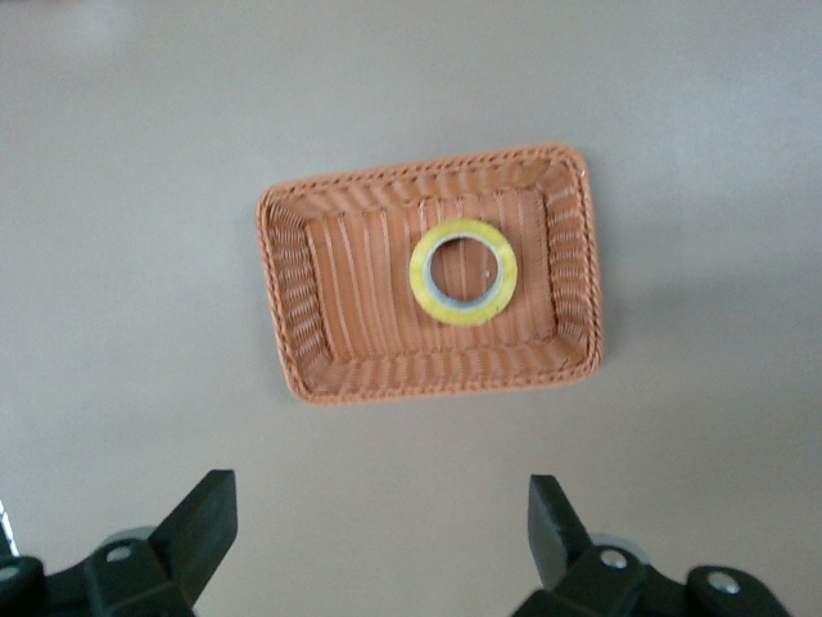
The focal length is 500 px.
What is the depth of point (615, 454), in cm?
59.8
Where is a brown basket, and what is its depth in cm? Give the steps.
Pixel: (341, 234)
Endpoints: (271, 304), (596, 257)
Size in pixels = √((596 - 271)² + (304 - 257)²) = 328 px
Actual size ≈ 34.5 cm
Distance = focal length × actual size / size in pixels = 500 × 34.5 / 328 = 52.6 cm
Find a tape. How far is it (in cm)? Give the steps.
Pixel: (452, 311)
Endpoints: (410, 272), (516, 272)
Size in pixels = 516 - 410 = 106 px
Actual size ≈ 11.2 cm
Distance = focal length × actual size / size in pixels = 500 × 11.2 / 106 = 52.8 cm
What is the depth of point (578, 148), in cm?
54.2
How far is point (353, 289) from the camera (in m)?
0.590
